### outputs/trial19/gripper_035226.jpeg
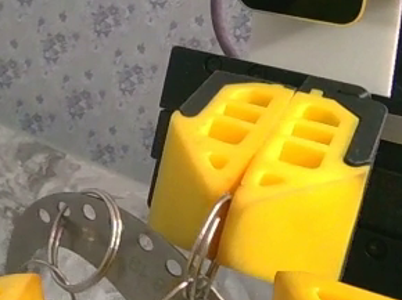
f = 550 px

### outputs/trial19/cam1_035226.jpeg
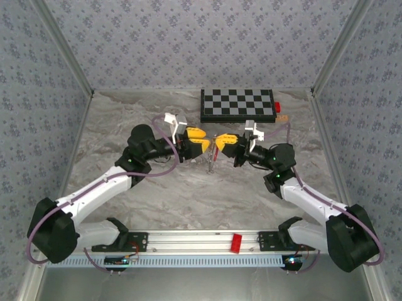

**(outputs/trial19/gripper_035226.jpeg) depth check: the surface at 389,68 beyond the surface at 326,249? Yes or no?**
Yes.

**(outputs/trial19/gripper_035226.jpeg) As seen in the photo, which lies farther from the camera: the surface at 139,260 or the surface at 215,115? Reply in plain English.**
The surface at 215,115.

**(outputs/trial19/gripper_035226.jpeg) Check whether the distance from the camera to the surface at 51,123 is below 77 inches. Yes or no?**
Yes.

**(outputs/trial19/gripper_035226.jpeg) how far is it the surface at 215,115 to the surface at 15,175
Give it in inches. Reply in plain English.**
20.9 inches or so.

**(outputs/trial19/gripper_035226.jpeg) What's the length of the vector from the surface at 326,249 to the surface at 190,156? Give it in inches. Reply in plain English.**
~1.5 inches

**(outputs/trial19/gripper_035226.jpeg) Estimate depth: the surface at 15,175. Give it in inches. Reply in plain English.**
24.6 inches or so.

